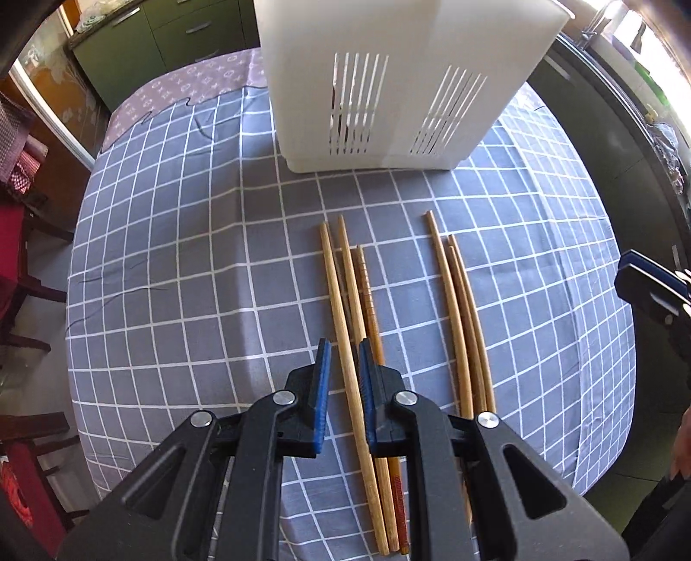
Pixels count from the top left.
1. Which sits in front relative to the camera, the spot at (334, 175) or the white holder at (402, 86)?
the white holder at (402, 86)
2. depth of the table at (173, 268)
approximately 152 mm
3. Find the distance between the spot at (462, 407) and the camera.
approximately 143 mm
